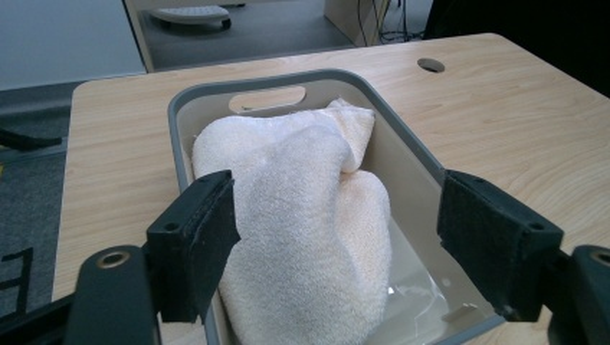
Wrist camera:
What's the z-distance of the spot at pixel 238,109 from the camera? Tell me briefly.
I'd say 336 millimetres.
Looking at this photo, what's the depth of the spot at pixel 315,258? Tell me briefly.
Depth: 160 millimetres.
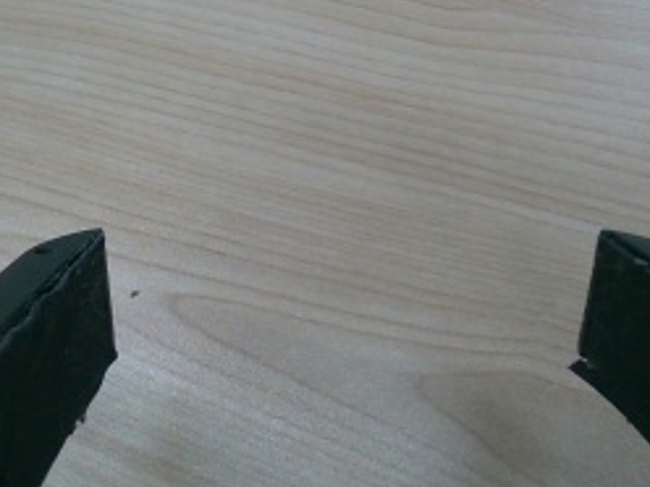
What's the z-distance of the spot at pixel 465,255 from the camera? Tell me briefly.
I'd say 140 millimetres.
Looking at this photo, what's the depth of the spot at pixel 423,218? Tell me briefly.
Depth: 145 millimetres.
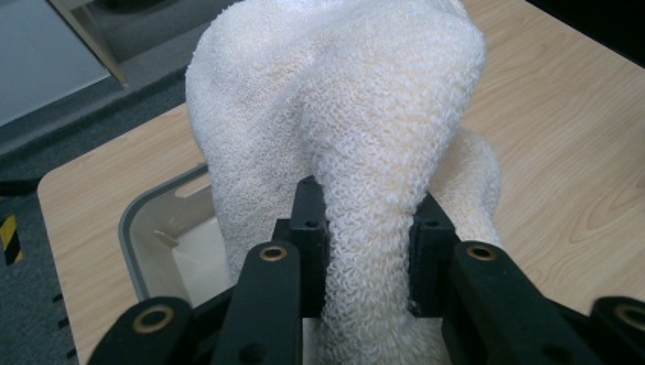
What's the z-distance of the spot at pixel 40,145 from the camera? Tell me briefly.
I'd say 1238 millimetres.
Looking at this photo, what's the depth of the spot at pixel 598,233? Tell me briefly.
Depth: 364 millimetres.
